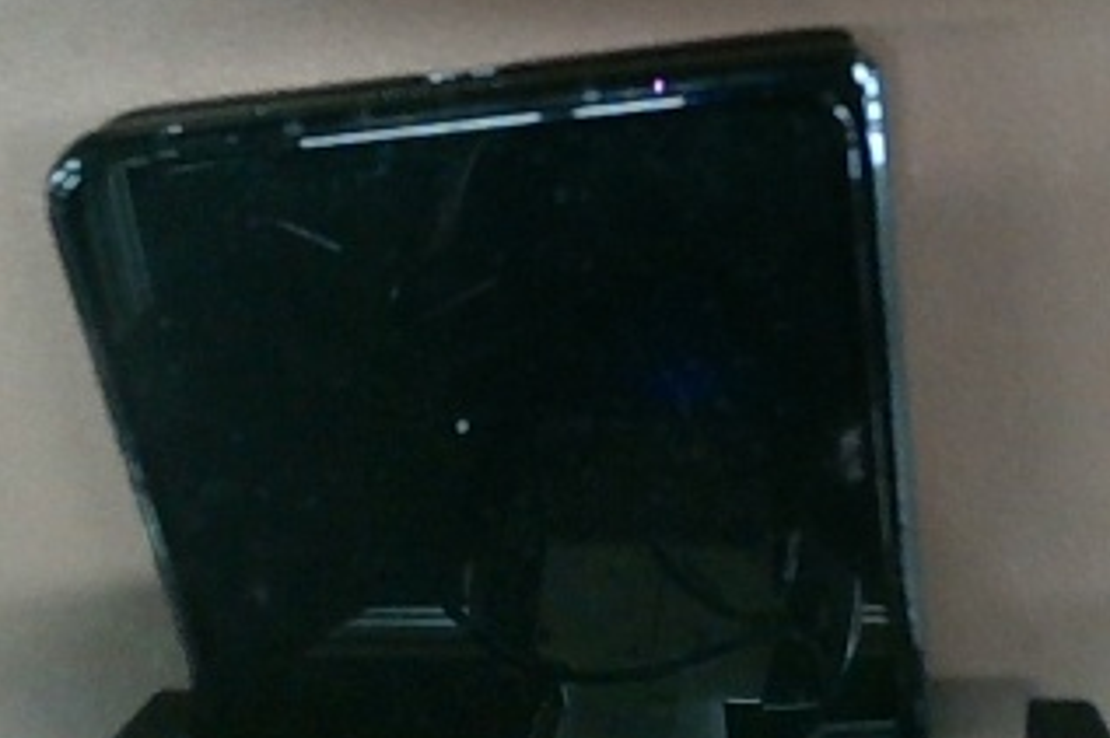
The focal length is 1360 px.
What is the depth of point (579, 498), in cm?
12.6
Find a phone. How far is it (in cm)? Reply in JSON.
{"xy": [498, 372], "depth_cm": 12.2}
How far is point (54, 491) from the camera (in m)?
0.135
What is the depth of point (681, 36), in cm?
11.9
